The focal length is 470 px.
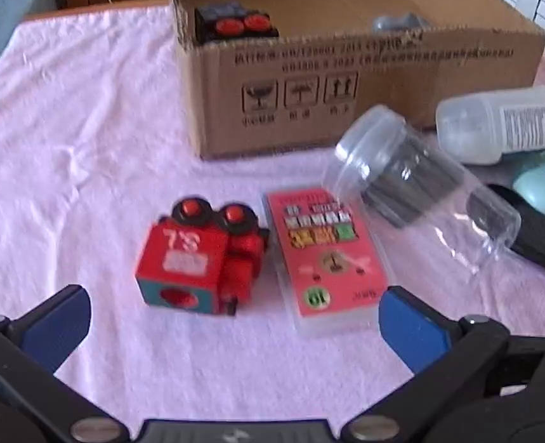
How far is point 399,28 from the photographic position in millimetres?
295

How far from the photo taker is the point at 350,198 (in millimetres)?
229

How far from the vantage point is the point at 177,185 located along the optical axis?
268 millimetres

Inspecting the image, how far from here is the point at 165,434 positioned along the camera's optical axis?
0.197ft

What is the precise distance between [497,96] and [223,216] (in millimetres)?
169

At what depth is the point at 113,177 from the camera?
26.9 centimetres

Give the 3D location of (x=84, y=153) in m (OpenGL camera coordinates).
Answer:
(-0.118, 0.042, -0.280)

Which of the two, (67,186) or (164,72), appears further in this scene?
(164,72)

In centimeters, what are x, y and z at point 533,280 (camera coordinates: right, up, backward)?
(14.3, -3.5, -23.1)

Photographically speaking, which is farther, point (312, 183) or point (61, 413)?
point (312, 183)

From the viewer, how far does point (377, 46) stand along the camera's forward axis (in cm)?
25.0

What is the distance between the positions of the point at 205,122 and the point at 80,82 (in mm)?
148

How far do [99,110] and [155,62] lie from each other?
0.074m

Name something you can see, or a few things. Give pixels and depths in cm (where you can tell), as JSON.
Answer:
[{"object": "pink card pack", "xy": [327, 261], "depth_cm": 22.4}, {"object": "cardboard box", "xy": [368, 89], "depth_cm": 27.1}, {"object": "clear jar", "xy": [419, 191]}, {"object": "red toy", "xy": [203, 261], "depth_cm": 19.9}]

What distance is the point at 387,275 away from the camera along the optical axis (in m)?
0.232

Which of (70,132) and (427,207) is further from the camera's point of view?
(70,132)

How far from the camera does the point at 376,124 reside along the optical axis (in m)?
0.215

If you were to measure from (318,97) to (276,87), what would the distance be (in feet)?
0.090
